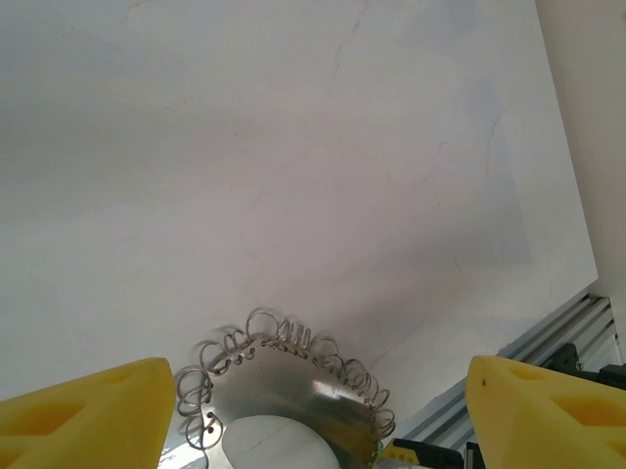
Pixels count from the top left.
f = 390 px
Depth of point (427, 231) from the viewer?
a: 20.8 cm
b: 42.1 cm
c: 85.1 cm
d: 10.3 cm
b
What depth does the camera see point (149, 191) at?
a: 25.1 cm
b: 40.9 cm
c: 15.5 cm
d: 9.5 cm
a
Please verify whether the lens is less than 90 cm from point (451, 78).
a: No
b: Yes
b
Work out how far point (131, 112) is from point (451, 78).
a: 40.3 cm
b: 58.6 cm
a
